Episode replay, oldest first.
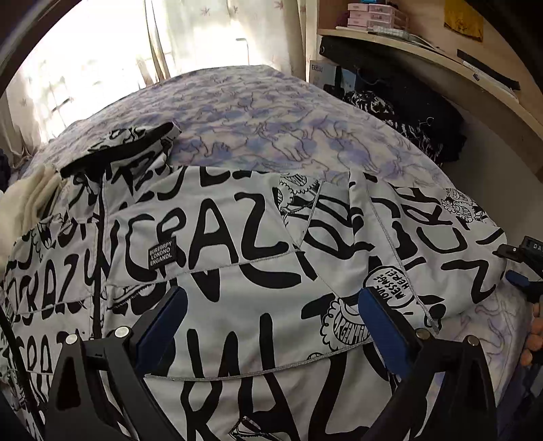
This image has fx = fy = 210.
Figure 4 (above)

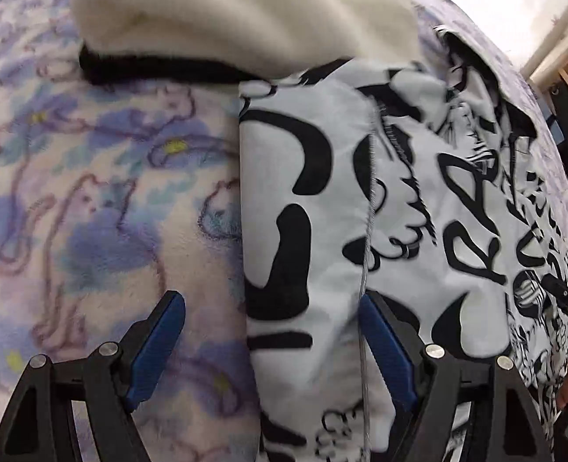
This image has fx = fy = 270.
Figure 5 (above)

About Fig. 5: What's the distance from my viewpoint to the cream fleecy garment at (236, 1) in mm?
I'd say 116 mm.
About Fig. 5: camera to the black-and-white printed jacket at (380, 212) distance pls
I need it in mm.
Approximately 127 mm.
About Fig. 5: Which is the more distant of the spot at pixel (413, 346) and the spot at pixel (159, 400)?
The spot at pixel (159, 400) is further away.
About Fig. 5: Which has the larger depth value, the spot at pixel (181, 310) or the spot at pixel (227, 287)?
The spot at pixel (227, 287) lies farther out.
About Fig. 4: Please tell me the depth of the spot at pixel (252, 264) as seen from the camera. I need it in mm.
Roughly 201 mm from the viewpoint.
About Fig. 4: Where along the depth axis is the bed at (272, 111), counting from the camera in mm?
Estimated at 418 mm.
